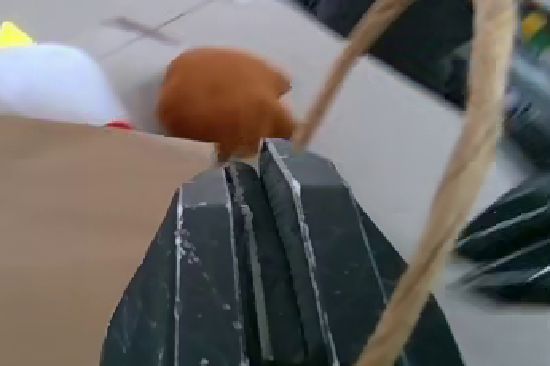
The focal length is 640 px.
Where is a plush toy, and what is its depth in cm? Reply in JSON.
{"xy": [219, 96], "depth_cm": 36.9}
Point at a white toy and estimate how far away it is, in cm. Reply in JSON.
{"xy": [53, 81], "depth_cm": 30.4}
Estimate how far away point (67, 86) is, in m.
0.305
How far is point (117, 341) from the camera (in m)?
0.062
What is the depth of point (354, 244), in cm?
6.5
